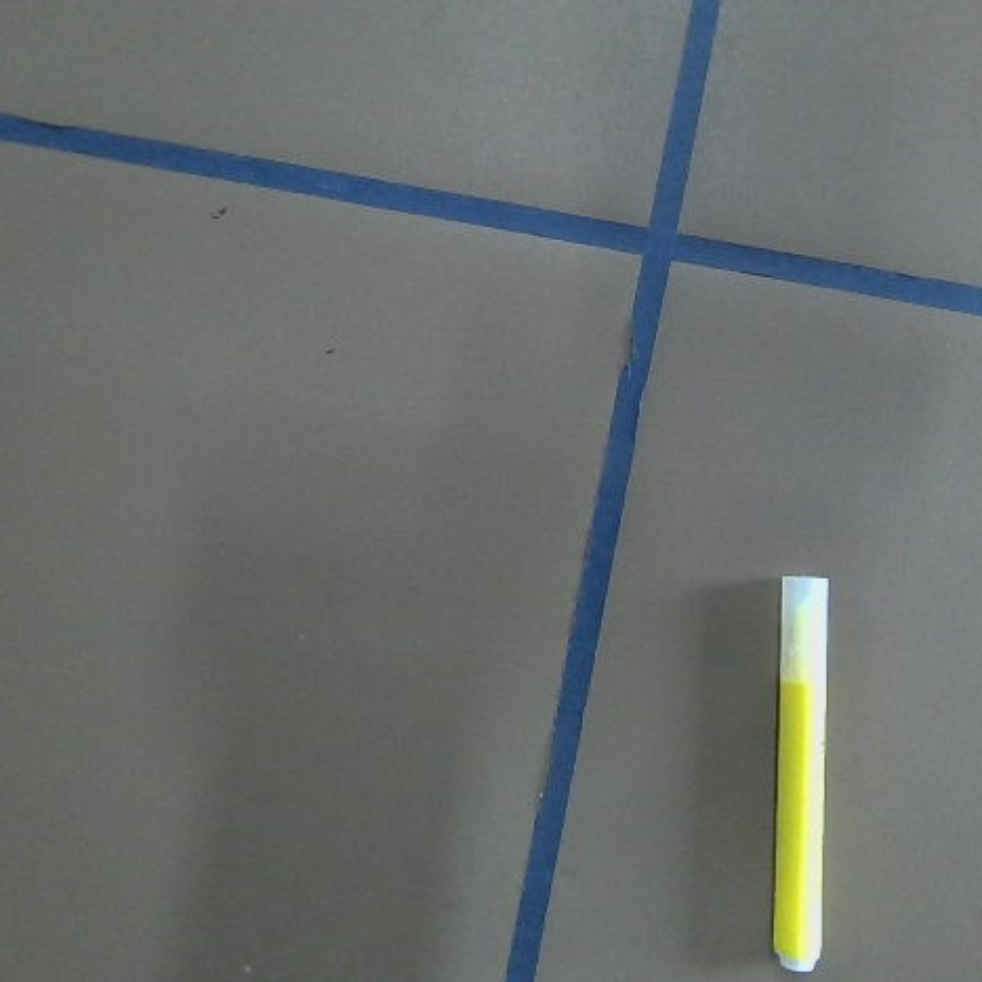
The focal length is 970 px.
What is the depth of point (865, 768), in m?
0.344
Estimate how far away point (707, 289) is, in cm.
35.4
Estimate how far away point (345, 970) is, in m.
0.342
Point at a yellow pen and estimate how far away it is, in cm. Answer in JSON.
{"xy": [804, 598], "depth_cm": 34.2}
